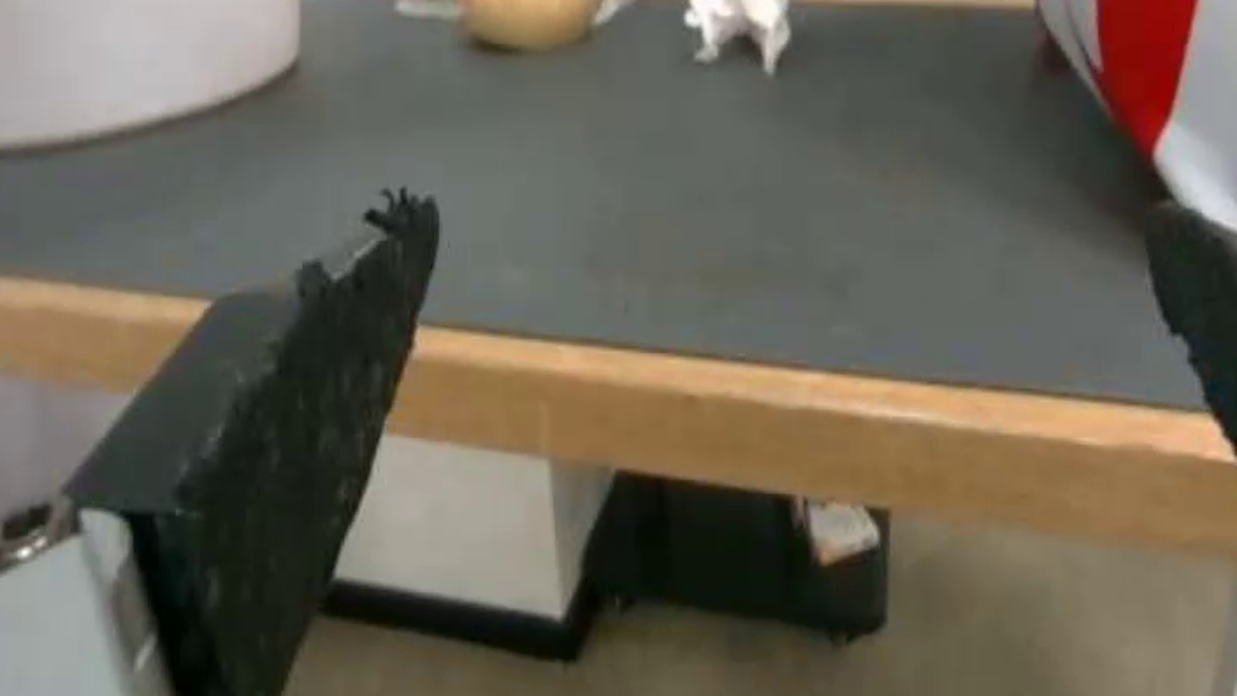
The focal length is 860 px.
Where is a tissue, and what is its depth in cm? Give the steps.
Location: (738, 0)
Opposite edges: (686, 16), (786, 16)
Size in pixels = 786 - 686 = 100 px
Actual size ≈ 5.5 cm
Distance = focal length · actual size / size in pixels = 860 · 5.5 / 100 = 47.3 cm
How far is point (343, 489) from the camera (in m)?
0.096
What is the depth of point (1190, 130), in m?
0.258
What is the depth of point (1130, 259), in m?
0.272
